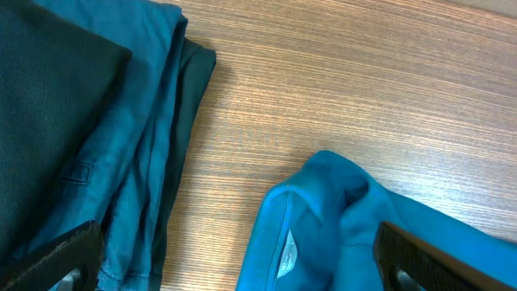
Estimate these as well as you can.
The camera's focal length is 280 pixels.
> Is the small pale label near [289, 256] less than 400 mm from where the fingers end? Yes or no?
Yes.
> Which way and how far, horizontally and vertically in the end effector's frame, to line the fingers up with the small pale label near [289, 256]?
44 mm right and 136 mm down.
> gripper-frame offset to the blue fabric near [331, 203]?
86 mm right, 101 mm down and 138 mm forward.
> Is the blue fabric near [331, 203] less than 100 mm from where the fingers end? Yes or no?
No.
